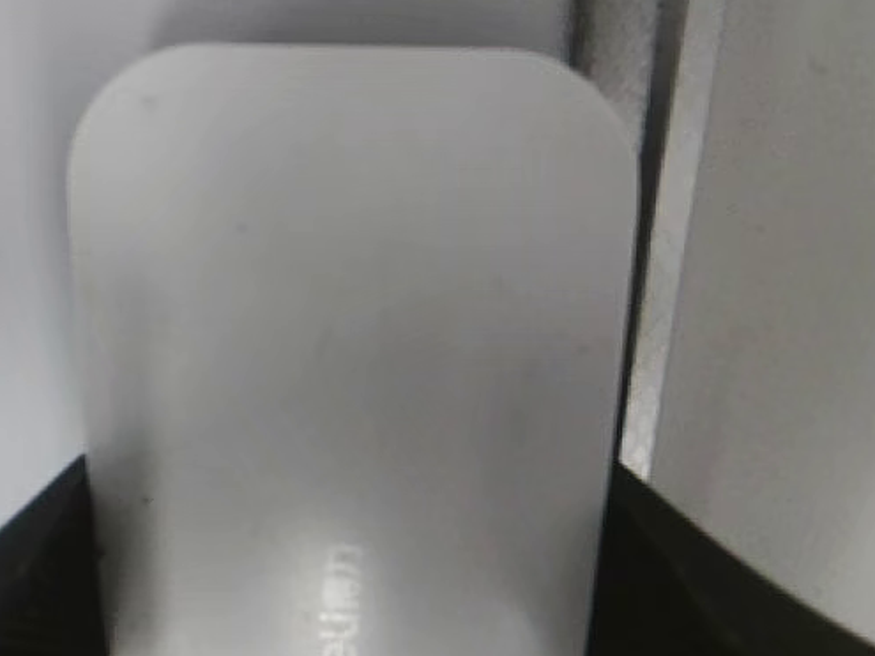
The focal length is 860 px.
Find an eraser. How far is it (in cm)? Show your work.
Pixel: (347, 322)
Edge pixels: (89, 412), (616, 412)
Size in the image = 616 - 89 = 527 px
True size ≈ 6.0 cm
Depth = focal length * true size / size in the image = 860 * 6.0 / 527 = 9.8 cm
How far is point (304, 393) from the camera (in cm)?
9.7
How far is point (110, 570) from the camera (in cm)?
10.5
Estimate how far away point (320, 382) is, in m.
0.096
